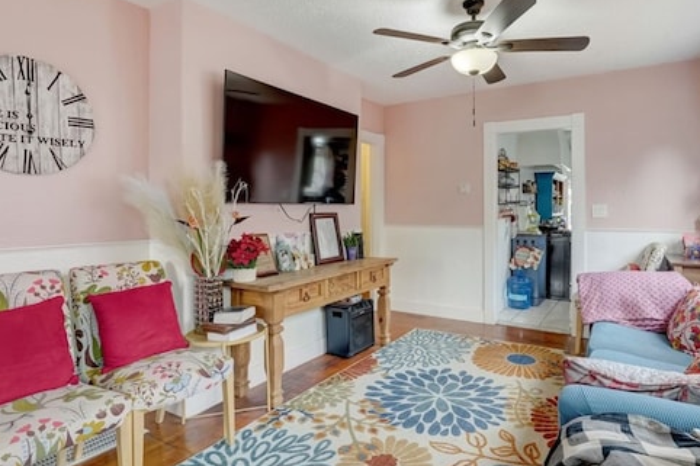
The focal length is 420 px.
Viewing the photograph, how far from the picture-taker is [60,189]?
2.46m

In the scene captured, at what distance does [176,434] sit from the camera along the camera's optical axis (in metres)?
2.48

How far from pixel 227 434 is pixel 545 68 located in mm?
3733

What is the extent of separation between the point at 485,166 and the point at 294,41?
7.57ft

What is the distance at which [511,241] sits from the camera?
525 centimetres

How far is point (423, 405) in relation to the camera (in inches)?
102

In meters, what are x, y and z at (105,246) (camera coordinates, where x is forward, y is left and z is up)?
(2.62, 1.41, -0.07)

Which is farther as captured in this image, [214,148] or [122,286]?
[214,148]

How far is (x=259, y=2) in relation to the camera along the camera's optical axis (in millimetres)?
2617

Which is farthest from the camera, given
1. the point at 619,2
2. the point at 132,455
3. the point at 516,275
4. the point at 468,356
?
the point at 516,275

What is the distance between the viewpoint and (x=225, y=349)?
8.38 ft

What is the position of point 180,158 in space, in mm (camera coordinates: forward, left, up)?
(2671, 1019, 459)

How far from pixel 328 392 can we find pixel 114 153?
2.03 metres

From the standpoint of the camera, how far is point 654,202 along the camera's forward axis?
3.45 meters

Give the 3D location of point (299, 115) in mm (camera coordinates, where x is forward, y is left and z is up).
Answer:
(3221, 367, 904)

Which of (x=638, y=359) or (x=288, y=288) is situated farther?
(x=288, y=288)

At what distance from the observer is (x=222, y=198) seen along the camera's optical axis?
2.59 metres

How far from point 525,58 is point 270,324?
2920mm

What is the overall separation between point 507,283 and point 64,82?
454 cm

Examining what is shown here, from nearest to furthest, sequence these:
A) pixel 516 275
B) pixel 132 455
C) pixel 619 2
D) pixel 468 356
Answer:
1. pixel 132 455
2. pixel 619 2
3. pixel 468 356
4. pixel 516 275

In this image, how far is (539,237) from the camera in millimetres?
5241

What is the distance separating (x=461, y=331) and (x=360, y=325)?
113 cm

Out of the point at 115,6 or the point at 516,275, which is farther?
the point at 516,275
